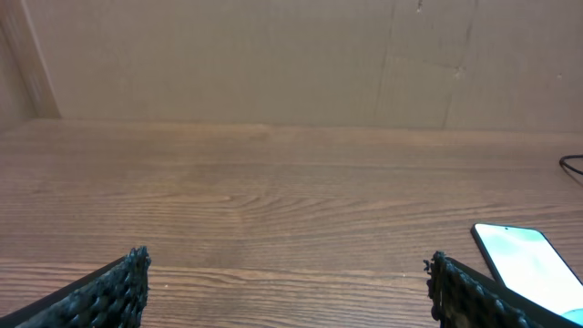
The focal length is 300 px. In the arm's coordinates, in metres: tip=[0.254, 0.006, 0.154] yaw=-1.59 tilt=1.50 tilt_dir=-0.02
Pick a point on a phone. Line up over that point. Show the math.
Phone: pixel (529, 268)
Spot straight below the gripper: below the image
Offset right in the image ≈ 0.246 m
Offset up in the image ≈ 0.139 m
Image right, in the arm's axes = (cos(yaw), sin(yaw)) = (cos(-1.59), sin(-1.59)) = (-0.019, -1.000)
Image up, in the arm's axes = (-sin(yaw), cos(yaw)) = (1.000, -0.019)
Move = offset right × image right + offset up × image up = 0.246 × (-0.019, -1.000) + 0.139 × (1.000, -0.019) = (0.134, -0.249) m
New position = tip + move = (0.254, 0.006) + (0.134, -0.249) = (0.388, -0.243) m
Distance to move = √(0.134² + (-0.249)²) = 0.283 m
Lined up already (within 0.02 m)? 0.283 ≥ 0.02, so no
